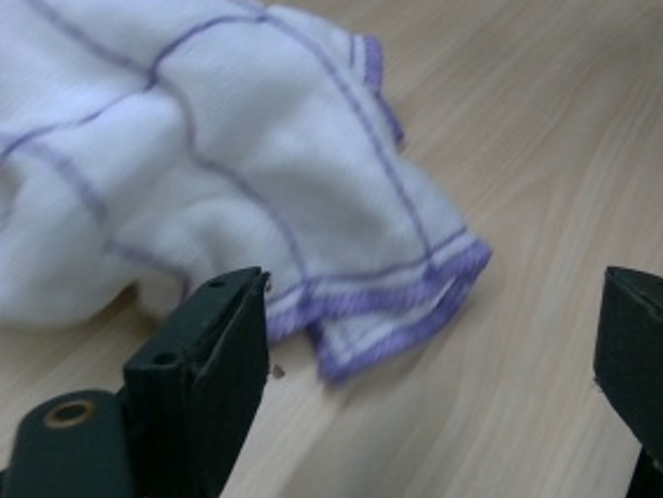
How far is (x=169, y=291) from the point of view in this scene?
0.13 meters

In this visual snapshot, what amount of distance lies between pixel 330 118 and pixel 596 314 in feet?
0.35

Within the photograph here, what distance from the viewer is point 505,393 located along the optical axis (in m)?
0.14

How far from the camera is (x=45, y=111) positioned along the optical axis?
0.416ft

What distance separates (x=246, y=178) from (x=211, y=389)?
7.1 centimetres

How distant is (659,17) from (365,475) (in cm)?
31.4

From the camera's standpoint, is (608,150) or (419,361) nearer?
(419,361)

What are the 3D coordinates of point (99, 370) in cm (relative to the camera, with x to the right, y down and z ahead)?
(-6.3, 3.3, 14.5)

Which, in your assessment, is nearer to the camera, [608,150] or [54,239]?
[54,239]

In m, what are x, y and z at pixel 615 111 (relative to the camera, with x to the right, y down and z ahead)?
(0.134, -0.065, 0.226)

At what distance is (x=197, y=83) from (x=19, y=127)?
41 millimetres

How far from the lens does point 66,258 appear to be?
12.2cm

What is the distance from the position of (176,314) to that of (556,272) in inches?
5.26

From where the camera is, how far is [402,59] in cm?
24.7

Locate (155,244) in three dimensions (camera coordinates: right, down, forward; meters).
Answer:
(-0.043, -0.001, 0.130)

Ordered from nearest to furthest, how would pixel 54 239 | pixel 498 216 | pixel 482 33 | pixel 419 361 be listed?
1. pixel 54 239
2. pixel 419 361
3. pixel 498 216
4. pixel 482 33

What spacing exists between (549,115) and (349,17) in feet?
0.39

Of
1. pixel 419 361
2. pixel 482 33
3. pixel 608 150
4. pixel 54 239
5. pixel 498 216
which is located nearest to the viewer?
pixel 54 239

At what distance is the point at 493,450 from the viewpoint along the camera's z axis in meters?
0.13

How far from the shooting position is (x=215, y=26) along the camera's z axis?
12.8 centimetres

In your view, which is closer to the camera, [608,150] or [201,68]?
[201,68]

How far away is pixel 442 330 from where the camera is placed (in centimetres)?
15.3

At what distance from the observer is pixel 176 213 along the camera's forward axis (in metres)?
0.13
